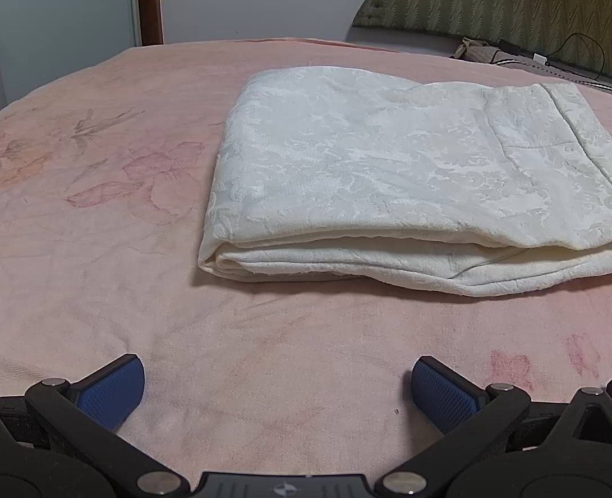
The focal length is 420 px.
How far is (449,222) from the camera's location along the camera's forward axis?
16.0 cm

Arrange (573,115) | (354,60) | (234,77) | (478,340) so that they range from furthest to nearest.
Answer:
(354,60), (234,77), (573,115), (478,340)

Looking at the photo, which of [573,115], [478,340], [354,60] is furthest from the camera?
[354,60]

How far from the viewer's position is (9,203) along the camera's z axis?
224 millimetres

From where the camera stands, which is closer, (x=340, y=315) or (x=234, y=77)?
(x=340, y=315)

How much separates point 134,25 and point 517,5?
54.85 inches

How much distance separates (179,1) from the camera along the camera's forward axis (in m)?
1.344

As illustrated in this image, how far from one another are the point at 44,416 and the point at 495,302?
0.180 metres

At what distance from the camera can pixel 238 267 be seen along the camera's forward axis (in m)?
0.172

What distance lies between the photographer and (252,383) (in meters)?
0.140

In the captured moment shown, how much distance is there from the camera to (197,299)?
17.3 cm

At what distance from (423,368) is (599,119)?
0.598 metres

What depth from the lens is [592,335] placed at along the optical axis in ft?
0.534

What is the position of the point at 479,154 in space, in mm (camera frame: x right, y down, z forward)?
(114, -63, 252)

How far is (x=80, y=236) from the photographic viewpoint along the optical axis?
0.204m

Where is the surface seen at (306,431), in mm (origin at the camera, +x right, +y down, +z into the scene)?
(1, 59, 126)

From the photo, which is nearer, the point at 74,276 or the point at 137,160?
the point at 74,276

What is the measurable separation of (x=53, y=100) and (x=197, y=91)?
0.570 ft

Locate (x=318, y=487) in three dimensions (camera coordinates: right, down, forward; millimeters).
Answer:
(2, 39, 60)

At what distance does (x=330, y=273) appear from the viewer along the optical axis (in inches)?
7.14

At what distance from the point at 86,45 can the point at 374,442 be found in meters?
1.338

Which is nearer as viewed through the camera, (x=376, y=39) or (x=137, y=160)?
(x=137, y=160)

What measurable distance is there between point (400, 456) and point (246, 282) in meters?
0.099
